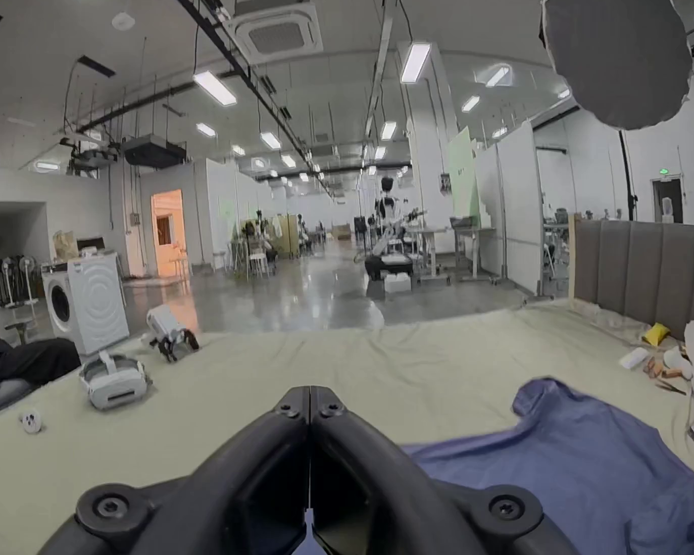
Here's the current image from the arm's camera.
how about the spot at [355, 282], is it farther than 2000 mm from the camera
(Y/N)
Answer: Y.
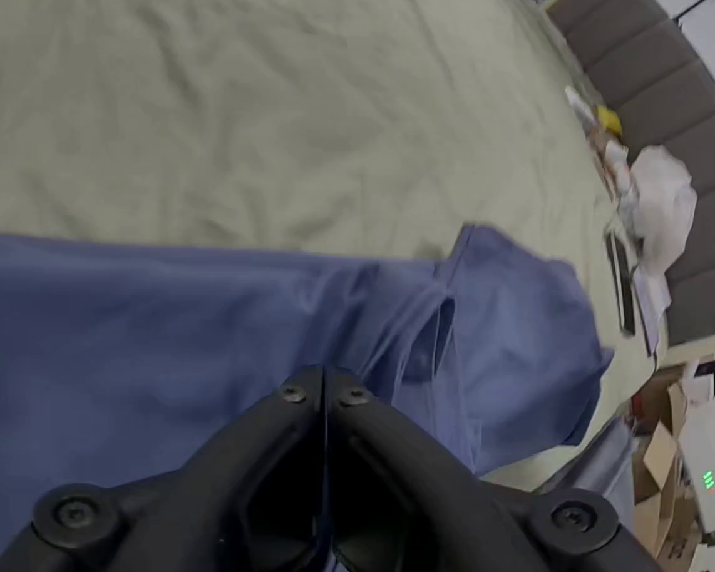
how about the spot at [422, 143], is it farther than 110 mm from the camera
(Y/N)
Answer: Y.
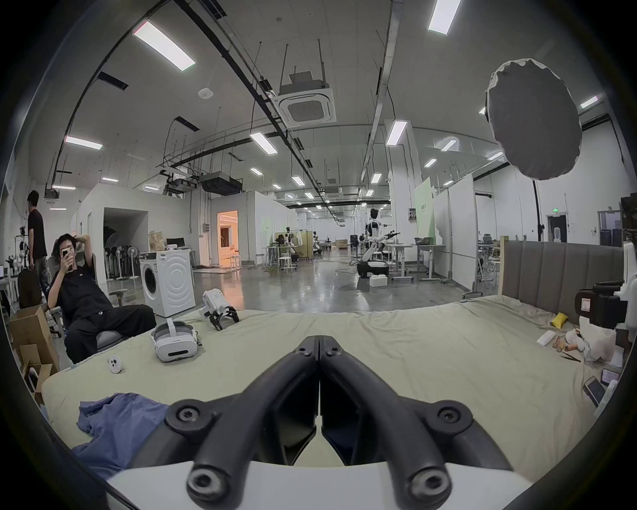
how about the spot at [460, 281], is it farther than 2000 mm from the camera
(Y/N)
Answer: Y.
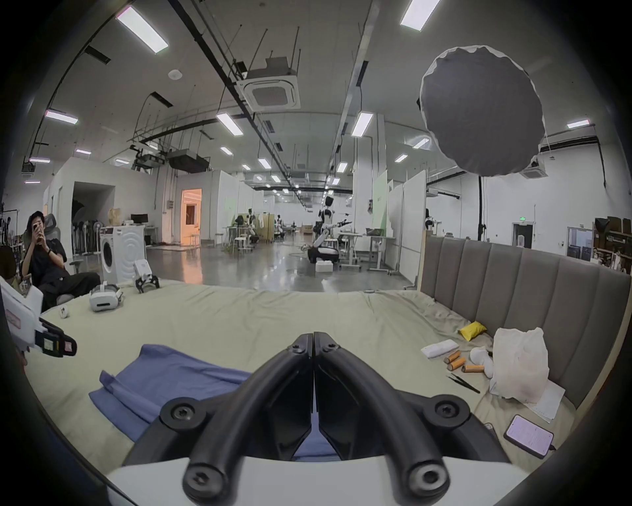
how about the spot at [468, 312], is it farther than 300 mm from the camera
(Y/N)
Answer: Y.
